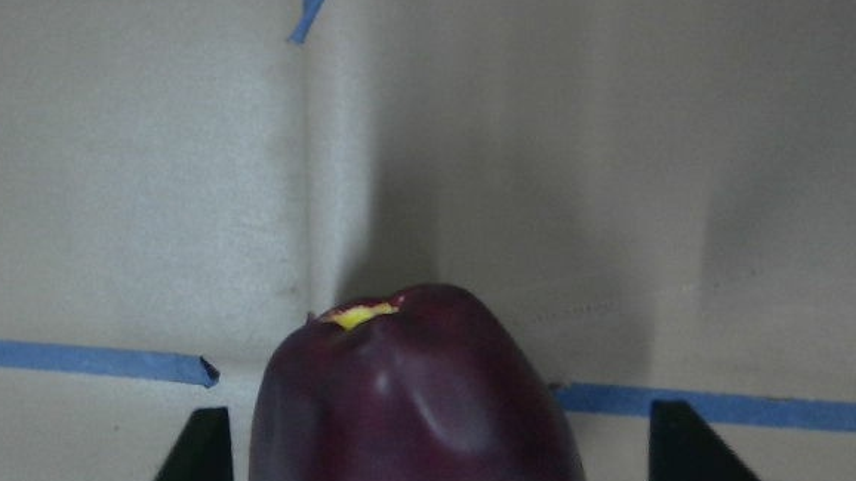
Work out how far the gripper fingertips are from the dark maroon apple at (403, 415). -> 2.2 centimetres
